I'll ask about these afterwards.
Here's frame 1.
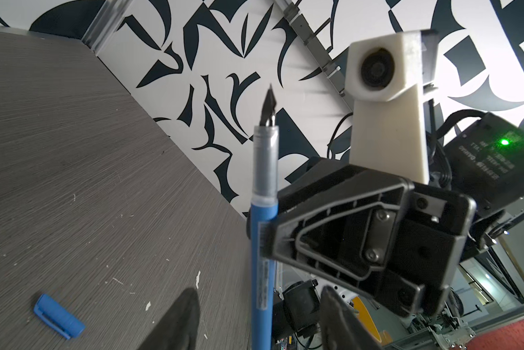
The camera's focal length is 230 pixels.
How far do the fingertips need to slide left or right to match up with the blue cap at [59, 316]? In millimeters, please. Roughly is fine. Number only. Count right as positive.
-217

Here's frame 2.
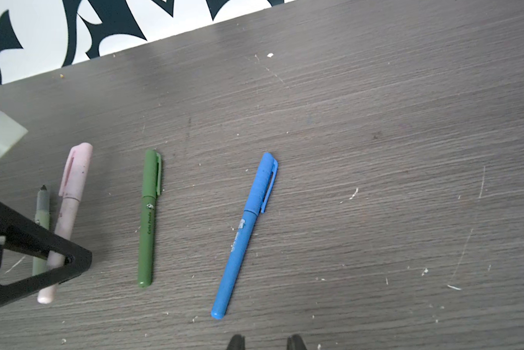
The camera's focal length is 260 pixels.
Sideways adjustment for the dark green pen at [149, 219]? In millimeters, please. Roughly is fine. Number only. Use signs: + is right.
-108

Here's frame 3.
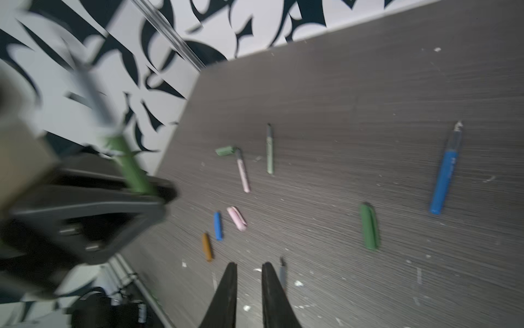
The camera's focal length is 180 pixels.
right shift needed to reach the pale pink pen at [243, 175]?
no

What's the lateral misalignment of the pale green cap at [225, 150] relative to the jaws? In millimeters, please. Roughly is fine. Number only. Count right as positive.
-60

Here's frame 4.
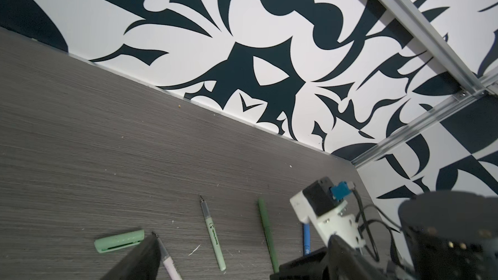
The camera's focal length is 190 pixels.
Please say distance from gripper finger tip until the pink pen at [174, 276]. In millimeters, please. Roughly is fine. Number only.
234

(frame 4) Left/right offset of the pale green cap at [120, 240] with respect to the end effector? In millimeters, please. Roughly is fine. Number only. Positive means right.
-164

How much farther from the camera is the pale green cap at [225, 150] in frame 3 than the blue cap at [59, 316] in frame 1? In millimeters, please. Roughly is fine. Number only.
234

